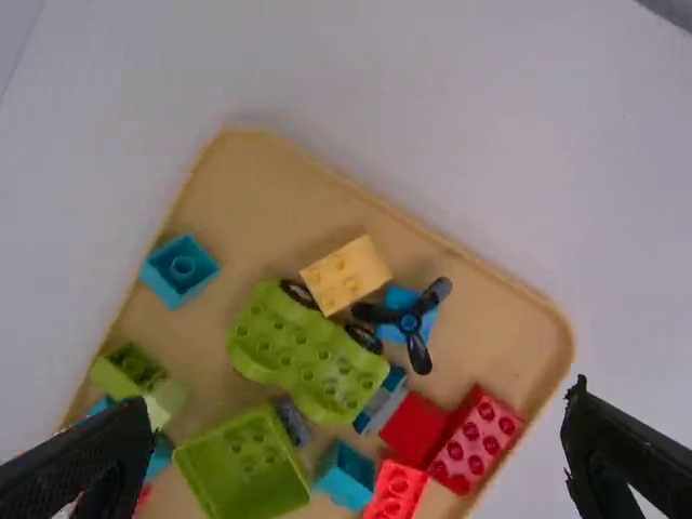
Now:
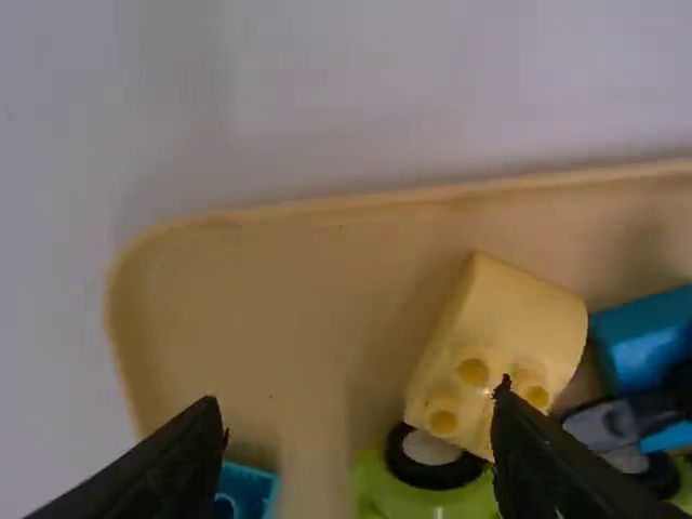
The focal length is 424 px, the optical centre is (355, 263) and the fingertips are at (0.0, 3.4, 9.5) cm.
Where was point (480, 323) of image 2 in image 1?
[350, 254]
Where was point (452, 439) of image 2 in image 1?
[314, 292]
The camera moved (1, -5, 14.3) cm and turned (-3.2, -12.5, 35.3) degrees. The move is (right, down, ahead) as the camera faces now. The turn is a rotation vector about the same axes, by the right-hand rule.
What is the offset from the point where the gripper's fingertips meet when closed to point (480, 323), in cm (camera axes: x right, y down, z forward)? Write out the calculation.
Same point in image 1: (350, 254)
Lens distortion: small
With the camera's turn undone = (350, 254) rotated by (3.2, 12.5, -35.3) degrees = (426, 208)
Parallax in y = 208 − 323 = -115 px
Pixels from centre = 208 − 263 = -55 px
Depth = (focal length × move down − pixels from centre × move ahead) ÷ parallax = (424 × (-5) − (-55) × 14.3) ÷ (-115) = (-2120 − (-786.5)) ÷ (-115) = -1333.5 ÷ (-115) = 11.6 cm
Right of the camera = (x − centre x) × depth ÷ focal length = (480 − 355) × 11.6 ÷ 424 = 3.4 cm
Down from the camera = (y − centre y) × depth ÷ focal length = (323 − 263) × 11.6 ÷ 424 = 1.6 cm
From the fingertips = (right, down, depth) − fingertips = (3.4, 1.6, 11.6) − (0.0, 3.4, 9.5) = (3.4, -1.8, 2.1) cm
Between the fingers? no
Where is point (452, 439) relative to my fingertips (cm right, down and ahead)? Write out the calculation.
Same point in image 1: (314, 292)
Lens distortion: small
With the camera's turn undone = (314, 292) rotated by (3.2, 12.5, -35.3) degrees = (418, 260)
Parallax in y = 260 − 439 = -179 px
Pixels from centre = 260 − 263 = -3 px
Depth = (focal length × move down − pixels from centre × move ahead) ÷ parallax = (424 × (-5) − (-3) × 14.3) ÷ (-179) = (-2120 − (-42.9)) ÷ (-179) = -2077.1 ÷ (-179) = 11.6 cm
Right of the camera = (x − centre x) × depth ÷ focal length = (452 − 355) × 11.6 ÷ 424 = 2.7 cm
Down from the camera = (y − centre y) × depth ÷ focal length = (439 − 263) × 11.6 ÷ 424 = 4.8 cm
From the fingertips = (right, down, depth) − fingertips = (2.7, 4.8, 11.6) − (0.0, 3.4, 9.5) = (2.7, 1.4, 2.1) cm
Between the fingers? no
